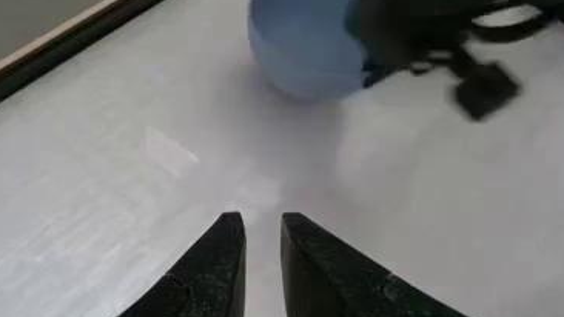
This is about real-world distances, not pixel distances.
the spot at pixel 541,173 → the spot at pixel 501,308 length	186mm
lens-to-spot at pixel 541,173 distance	589mm
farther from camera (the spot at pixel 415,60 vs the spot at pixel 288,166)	the spot at pixel 288,166
